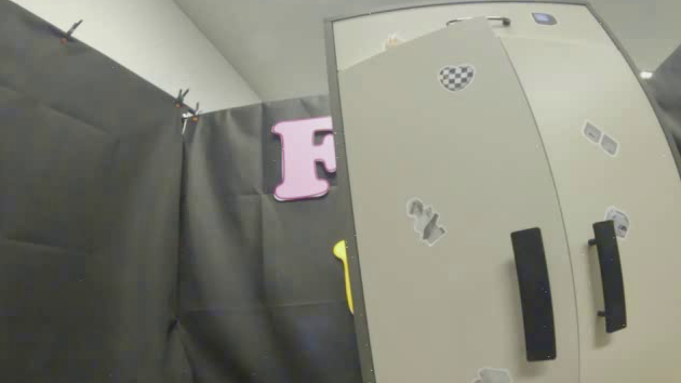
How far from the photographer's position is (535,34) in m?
0.507

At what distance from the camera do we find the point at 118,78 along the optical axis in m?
0.950

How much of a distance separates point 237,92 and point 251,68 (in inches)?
15.20

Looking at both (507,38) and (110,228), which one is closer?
(507,38)

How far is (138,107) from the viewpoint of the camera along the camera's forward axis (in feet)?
3.379

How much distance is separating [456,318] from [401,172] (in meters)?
0.231

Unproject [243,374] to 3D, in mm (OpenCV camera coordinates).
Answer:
(-293, 592, 843)

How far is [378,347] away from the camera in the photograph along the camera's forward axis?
407 millimetres

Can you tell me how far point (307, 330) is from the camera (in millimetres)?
896

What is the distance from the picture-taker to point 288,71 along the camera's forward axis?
2894 mm

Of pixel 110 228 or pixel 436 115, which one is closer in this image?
pixel 436 115

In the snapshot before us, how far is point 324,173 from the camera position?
3.707ft

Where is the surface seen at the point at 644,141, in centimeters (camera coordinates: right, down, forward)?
(44.7, -10.3, 36.2)

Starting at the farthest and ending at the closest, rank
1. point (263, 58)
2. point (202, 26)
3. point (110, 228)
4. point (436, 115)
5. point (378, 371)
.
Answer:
point (263, 58) → point (202, 26) → point (110, 228) → point (436, 115) → point (378, 371)

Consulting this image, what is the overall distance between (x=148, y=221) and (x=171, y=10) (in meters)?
1.876

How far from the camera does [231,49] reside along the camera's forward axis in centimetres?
254.9

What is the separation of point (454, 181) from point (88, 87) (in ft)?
3.518

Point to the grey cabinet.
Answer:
(515, 265)
